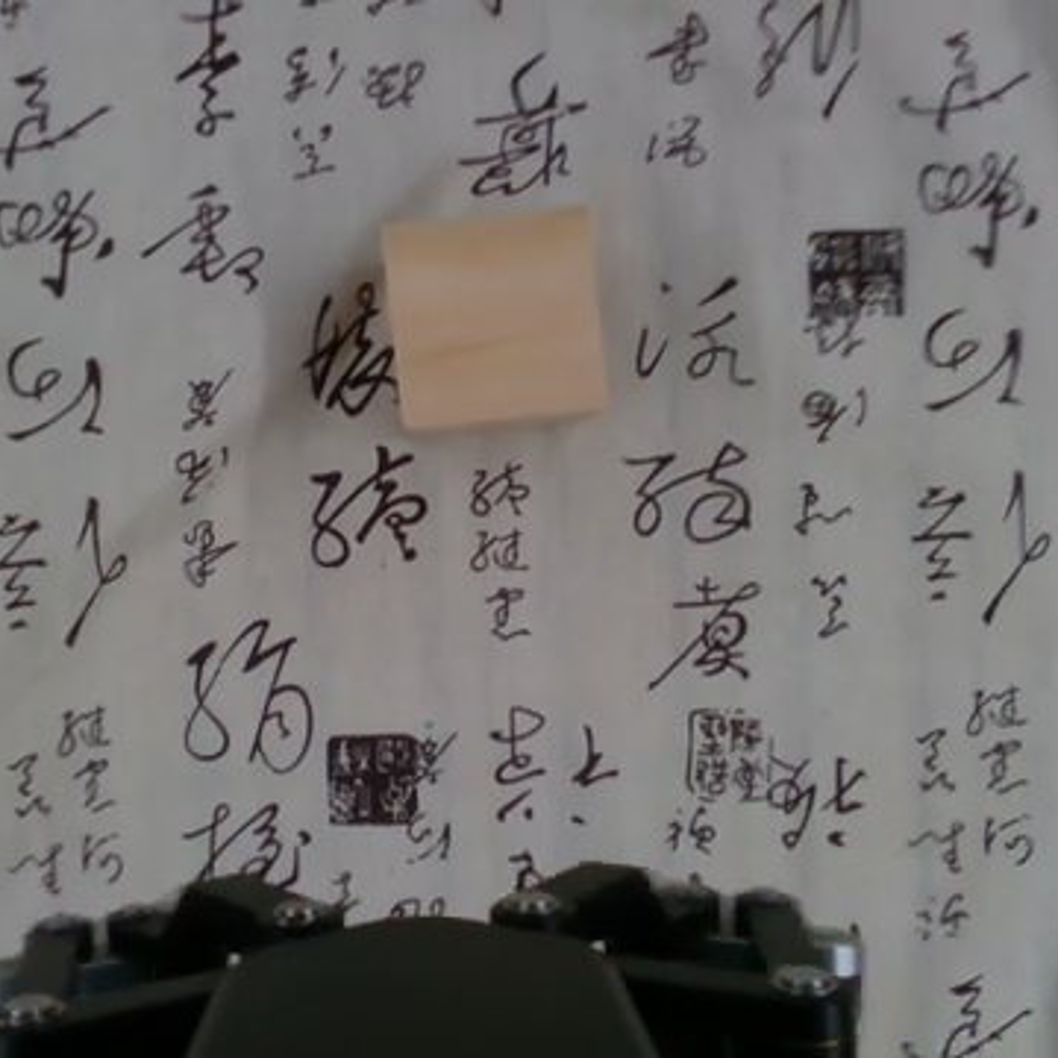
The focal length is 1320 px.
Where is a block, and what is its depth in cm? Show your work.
Pixel: (495, 324)
Endpoints: (393, 330), (598, 312)
Apparent size = sqrt((598 - 393)**2 + (330 - 312)**2) = 206 px
Real size ~ 6.0 cm
Depth = focal length * real size / apparent size = 1320 * 6.0 / 206 = 38.4 cm
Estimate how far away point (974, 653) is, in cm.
43.7
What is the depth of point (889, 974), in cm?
43.7
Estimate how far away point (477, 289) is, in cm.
38.4
